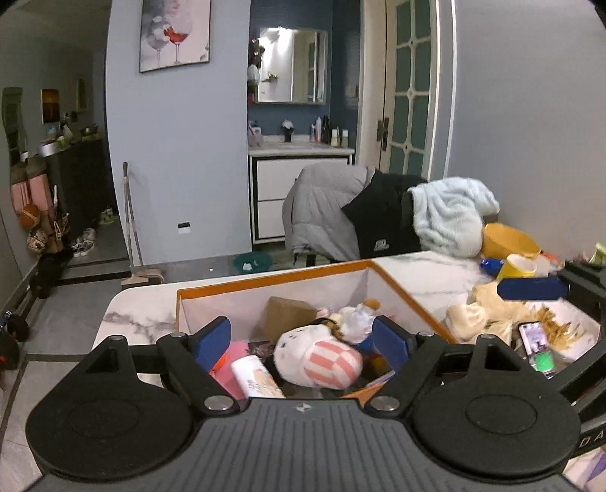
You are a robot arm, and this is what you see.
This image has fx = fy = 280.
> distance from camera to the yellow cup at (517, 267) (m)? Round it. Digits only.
0.47
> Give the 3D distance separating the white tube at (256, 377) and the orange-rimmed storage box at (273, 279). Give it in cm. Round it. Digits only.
14
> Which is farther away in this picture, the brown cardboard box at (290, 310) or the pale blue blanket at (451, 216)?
pale blue blanket
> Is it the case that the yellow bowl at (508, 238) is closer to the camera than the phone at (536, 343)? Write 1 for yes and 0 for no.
0
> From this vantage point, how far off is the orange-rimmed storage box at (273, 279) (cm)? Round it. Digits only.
39
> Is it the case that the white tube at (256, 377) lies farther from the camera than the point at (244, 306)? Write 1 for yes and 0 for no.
0
